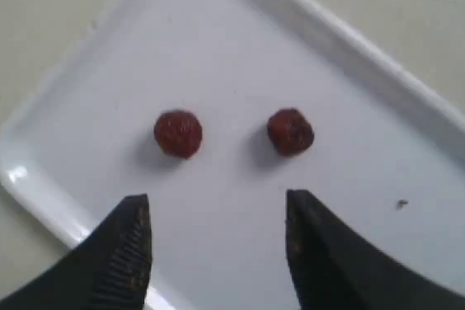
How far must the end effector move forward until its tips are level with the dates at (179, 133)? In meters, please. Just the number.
0.092
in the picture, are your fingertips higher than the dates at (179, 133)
no
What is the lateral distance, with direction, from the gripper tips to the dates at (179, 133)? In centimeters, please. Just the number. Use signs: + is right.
-1.8
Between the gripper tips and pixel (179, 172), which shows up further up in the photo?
pixel (179, 172)
